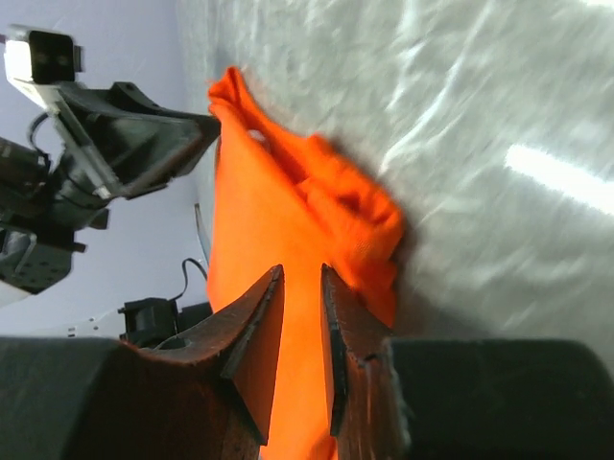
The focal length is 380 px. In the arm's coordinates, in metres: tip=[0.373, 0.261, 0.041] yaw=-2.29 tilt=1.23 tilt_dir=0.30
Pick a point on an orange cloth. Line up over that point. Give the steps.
Orange cloth: pixel (297, 208)
Going straight down, the gripper lands at: (352, 265)
Error right in the picture ~ -0.023 m
Error up in the picture ~ 0.020 m
Picture right, in the arm's axes = (cos(yaw), sin(yaw)) = (cos(-2.29), sin(-2.29)) = (-0.659, -0.752)
Picture up, in the arm's axes = (-sin(yaw), cos(yaw)) = (0.752, -0.659)
Move = error right * picture right + error up * picture up = -0.023 * (-0.659, -0.752) + 0.020 * (0.752, -0.659) = (0.030, 0.004) m
Target = tip + move = (0.373, 0.261) + (0.030, 0.004) = (0.403, 0.265) m
Length of the move = sqrt(0.030**2 + 0.004**2) = 0.030 m
Lined up already (within 0.02 m)? 0.030 >= 0.02, so no
